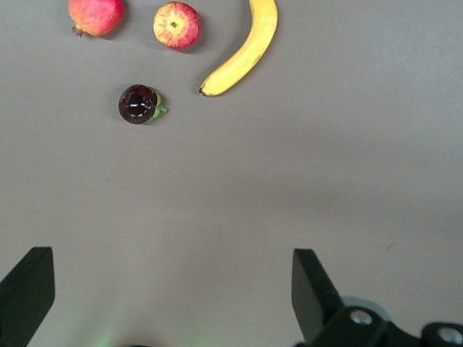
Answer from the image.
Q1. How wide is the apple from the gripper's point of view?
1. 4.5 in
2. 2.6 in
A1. 2. 2.6 in

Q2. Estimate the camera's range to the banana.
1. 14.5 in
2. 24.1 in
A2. 2. 24.1 in

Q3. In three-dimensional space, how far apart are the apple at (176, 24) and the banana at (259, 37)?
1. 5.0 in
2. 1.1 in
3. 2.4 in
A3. 1. 5.0 in

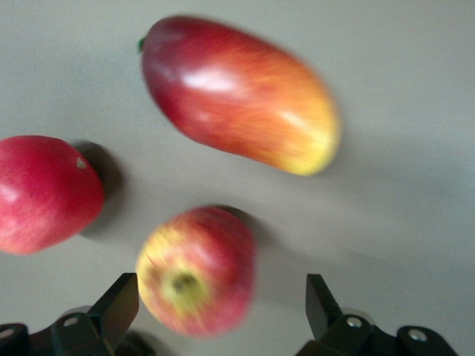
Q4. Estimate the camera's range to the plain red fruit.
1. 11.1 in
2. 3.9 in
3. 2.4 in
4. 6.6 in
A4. 4. 6.6 in

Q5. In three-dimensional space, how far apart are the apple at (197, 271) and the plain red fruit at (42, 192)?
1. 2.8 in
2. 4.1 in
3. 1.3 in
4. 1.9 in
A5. 2. 4.1 in

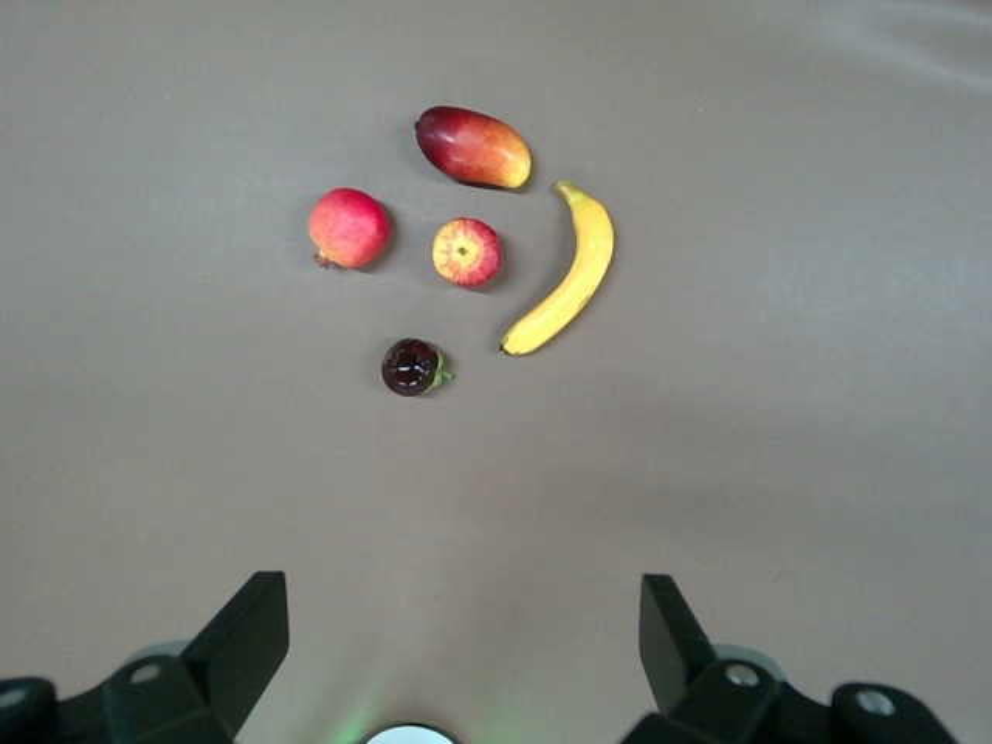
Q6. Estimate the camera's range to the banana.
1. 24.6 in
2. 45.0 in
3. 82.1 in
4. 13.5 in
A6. 1. 24.6 in

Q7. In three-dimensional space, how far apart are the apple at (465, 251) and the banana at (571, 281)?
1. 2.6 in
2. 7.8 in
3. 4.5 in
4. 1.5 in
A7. 3. 4.5 in

